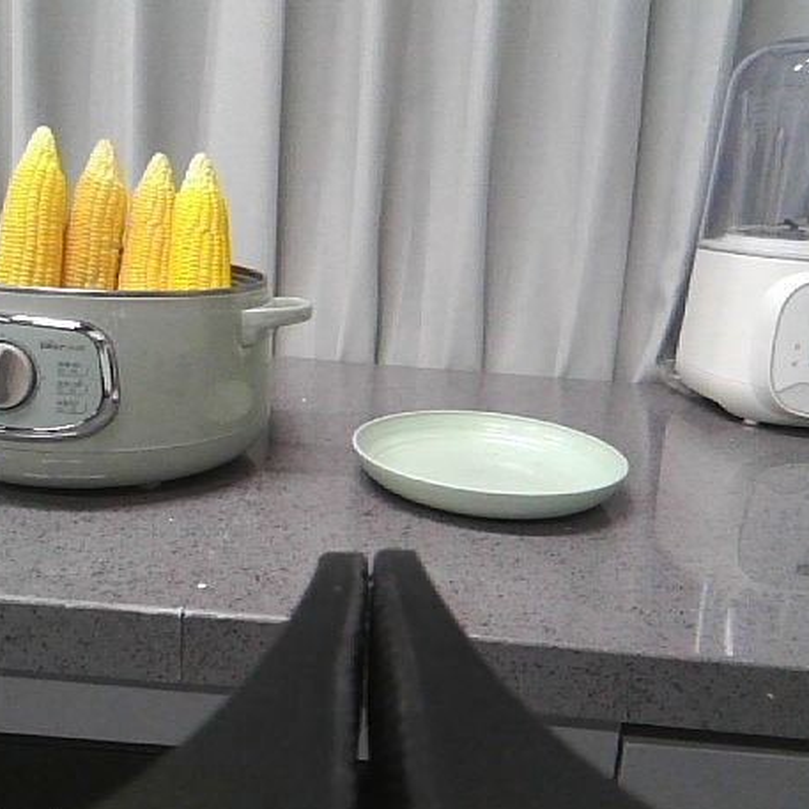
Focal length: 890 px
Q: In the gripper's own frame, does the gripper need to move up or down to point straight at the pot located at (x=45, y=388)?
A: down
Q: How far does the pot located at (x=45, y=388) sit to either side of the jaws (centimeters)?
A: 18.8 to the left
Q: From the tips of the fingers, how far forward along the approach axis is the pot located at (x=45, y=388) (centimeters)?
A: 38.9
